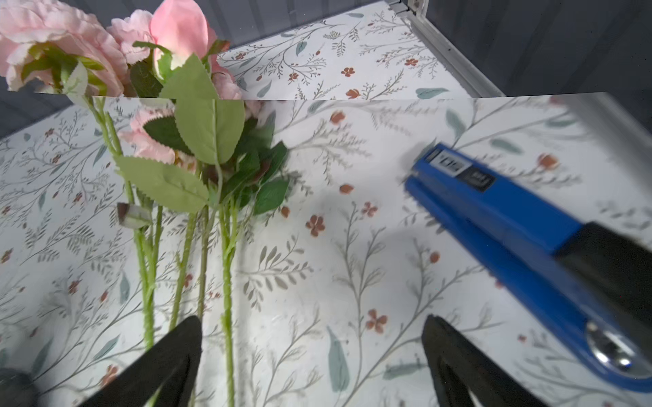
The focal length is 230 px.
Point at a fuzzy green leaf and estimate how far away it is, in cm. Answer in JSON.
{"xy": [161, 129], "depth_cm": 16.7}
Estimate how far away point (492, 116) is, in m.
0.22
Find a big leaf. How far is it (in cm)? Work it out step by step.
Position in the image: (166, 182)
Opposite edges: (152, 198), (168, 164)
Span in pixels = sqrt((168 - 152)^2 + (198 - 164)^2) = 38 px
Real span: about 2.5 cm
Depth = focal length * real span / span in pixels = 230 * 2.5 / 38 = 15.1 cm
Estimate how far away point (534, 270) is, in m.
0.14
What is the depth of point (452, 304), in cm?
15.0
